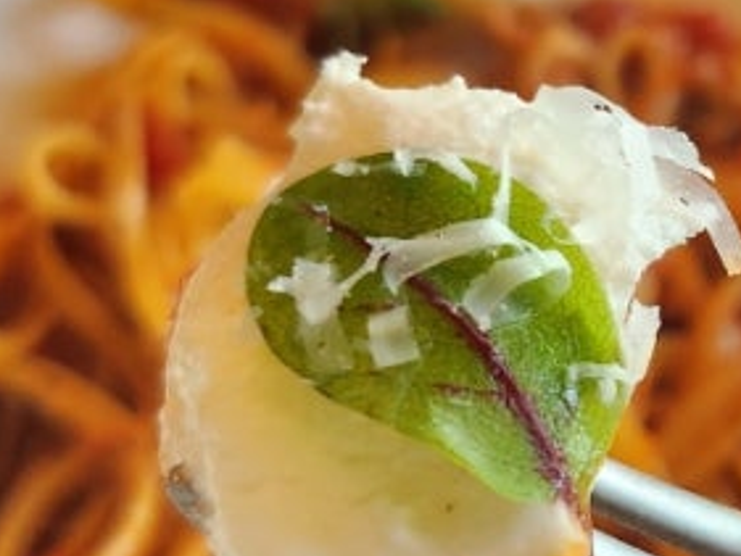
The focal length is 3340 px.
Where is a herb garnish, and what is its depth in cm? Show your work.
Location: (444, 314)
Endpoints: (272, 196), (613, 433)
Span in pixels = √((613 - 272)² + (433 - 196)²) = 415 px
Actual span ≈ 2.9 cm
Distance from the camera = focal length · actual span / span in pixels = 3340 · 2.9 / 415 = 23.3 cm
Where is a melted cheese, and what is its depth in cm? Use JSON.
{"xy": [381, 486], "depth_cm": 24.6}
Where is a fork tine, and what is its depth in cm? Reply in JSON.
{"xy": [734, 538], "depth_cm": 28.3}
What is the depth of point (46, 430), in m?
0.37
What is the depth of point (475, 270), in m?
0.23
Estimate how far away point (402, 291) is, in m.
0.23
